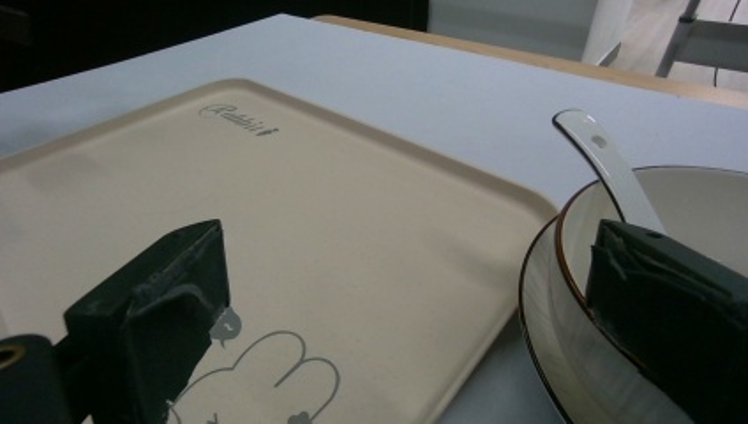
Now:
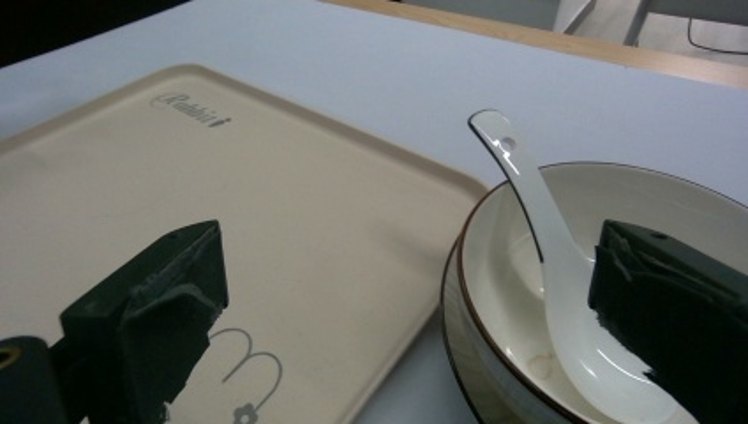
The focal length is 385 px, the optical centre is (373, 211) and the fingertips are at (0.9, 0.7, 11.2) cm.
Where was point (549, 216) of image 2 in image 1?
[645, 218]
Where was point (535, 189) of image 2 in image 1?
[629, 190]
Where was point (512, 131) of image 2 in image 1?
[600, 130]
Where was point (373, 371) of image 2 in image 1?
[441, 385]
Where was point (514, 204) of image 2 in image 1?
[607, 203]
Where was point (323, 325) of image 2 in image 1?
[383, 333]
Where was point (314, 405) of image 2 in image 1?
[377, 418]
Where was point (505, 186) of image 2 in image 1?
[597, 185]
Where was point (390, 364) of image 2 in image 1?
[463, 377]
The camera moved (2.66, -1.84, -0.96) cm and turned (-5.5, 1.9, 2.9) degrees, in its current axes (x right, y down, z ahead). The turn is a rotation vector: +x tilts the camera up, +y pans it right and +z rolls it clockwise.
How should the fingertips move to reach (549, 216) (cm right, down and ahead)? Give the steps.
In image 1: (645, 218)
Lens distortion: small
Corrected for the turn = (645, 218) rotated by (5.5, -1.9, -2.9) degrees = (627, 168)
Disparity in x = 627 - 549 = 78 px
Pixels from centre = 627 - 373 = 254 px
Depth = (focal length * move right - pixels from centre * move ahead) / disparity = (385 * 2.66 - 254 * (-0.96)) / 78 = (1024.1 - (-243.84)) / 78 = 1267.94 / 78 = 16.3 cm
Right of the camera = (x - centre x) * depth / focal length = (549 - 373) * 16.3 / 385 = 7.5 cm
Down from the camera = (y - centre y) * depth / focal length = (216 - 211) * 16.3 / 385 = 0.2 cm
From the fingertips = (right, down, depth) - fingertips = (7.5, 0.2, 16.3) - (0.9, 0.7, 11.2) = (6.6, -0.5, 5.1) cm
Between the fingers? no
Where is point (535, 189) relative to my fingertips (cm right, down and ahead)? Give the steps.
In image 1: (629, 190)
Lens distortion: small
Corrected for the turn = (629, 190) rotated by (5.5, -1.9, -2.9) degrees = (611, 141)
Disparity in x = 611 - 535 = 76 px
Pixels from centre = 611 - 373 = 238 px
Depth = (focal length * move right - pixels from centre * move ahead) / disparity = (385 * 2.66 - 238 * (-0.96)) / 76 = (1024.1 - (-228.48)) / 76 = 1252.58 / 76 = 16.5 cm
Right of the camera = (x - centre x) * depth / focal length = (535 - 373) * 16.5 / 385 = 6.9 cm
Down from the camera = (y - centre y) * depth / focal length = (189 - 211) * 16.5 / 385 = -0.9 cm
From the fingertips = (right, down, depth) - fingertips = (6.9, -0.9, 16.5) - (0.9, 0.7, 11.2) = (6.0, -1.6, 5.3) cm
Between the fingers? no
